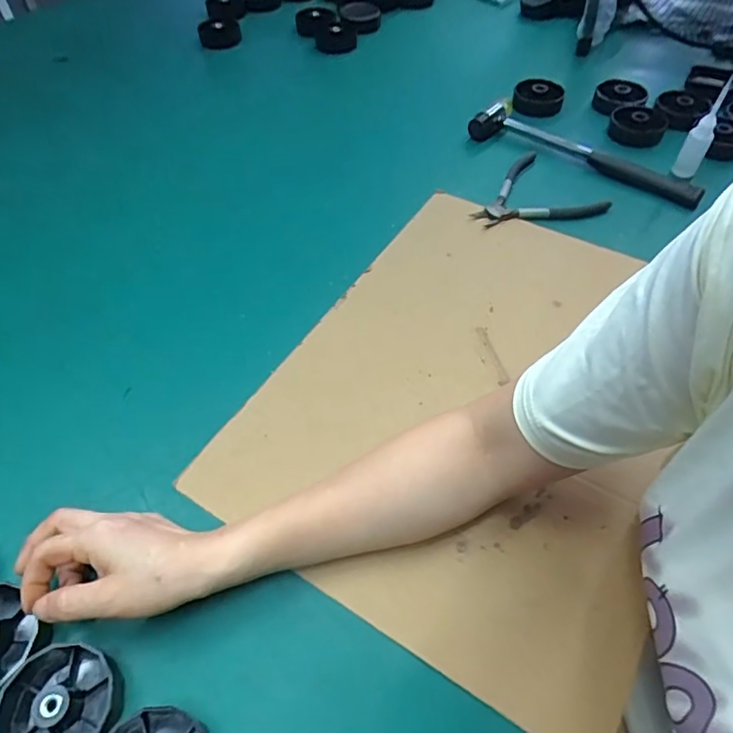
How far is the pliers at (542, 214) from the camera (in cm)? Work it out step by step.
Edges: (474, 213), (606, 212)
Physical size across the view ≈ 14.9 cm
Size in the image = sqrt((606 - 474)^2 + (213 - 212)^2) = 132 px
Focal length ≈ 540 px
Depth = focal length * physical size / size in the image = 540 * 14.9 / 132 = 61.0 cm
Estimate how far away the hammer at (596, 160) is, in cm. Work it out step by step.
Edges: (473, 117), (702, 189)
Physical size across the view ≈ 28.9 cm
Size in the image = sqrt((702 - 473)^2 + (189 - 117)^2) = 240 px
Depth = focal length * physical size / size in the image = 540 * 28.9 / 240 = 65.0 cm
